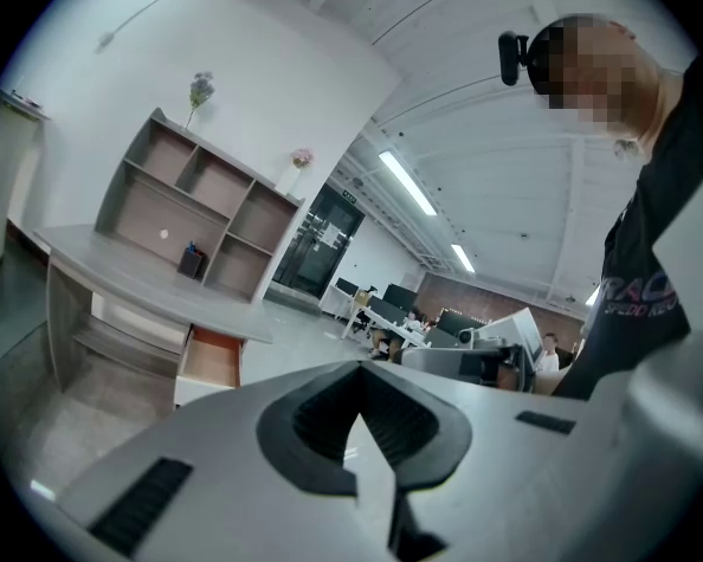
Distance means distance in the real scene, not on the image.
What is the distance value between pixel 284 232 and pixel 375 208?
2.498 metres

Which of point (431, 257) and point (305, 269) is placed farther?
point (431, 257)

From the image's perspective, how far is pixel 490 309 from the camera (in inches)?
113.49

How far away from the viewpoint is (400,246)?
3545 millimetres

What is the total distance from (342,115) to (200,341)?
990 mm

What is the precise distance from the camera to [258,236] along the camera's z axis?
595 mm

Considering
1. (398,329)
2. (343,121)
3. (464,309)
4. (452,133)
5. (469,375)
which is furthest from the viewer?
(464,309)

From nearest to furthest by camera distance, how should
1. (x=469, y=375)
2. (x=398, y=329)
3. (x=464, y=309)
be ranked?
(x=469, y=375) → (x=398, y=329) → (x=464, y=309)

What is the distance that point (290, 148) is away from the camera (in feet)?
1.897

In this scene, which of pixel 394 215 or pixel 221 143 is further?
pixel 394 215

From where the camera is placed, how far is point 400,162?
1.200 metres

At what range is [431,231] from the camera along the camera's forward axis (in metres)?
2.638

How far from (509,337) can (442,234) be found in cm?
287.9

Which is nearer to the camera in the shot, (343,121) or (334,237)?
(343,121)

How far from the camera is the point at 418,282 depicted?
158.19 inches

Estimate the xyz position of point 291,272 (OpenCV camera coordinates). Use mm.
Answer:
(-932, -128, 2726)

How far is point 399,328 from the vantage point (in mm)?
1669

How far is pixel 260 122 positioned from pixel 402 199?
2.022m

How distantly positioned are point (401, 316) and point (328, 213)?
1.972 metres

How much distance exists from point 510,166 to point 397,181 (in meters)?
1.203

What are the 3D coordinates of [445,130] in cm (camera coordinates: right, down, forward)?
(68.4, -110.8, 98.5)

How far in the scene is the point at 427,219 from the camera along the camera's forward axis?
7.747 ft

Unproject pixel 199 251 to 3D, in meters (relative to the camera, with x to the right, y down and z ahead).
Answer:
(-0.504, -0.096, 0.491)
